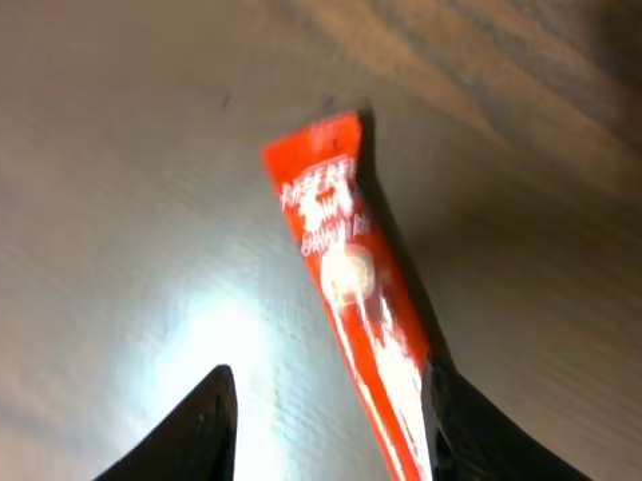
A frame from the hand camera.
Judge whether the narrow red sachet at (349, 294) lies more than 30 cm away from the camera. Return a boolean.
false
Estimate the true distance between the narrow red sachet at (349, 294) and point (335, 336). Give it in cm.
I'd say 2.4 cm.
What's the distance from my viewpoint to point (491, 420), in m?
0.066 m from the camera.
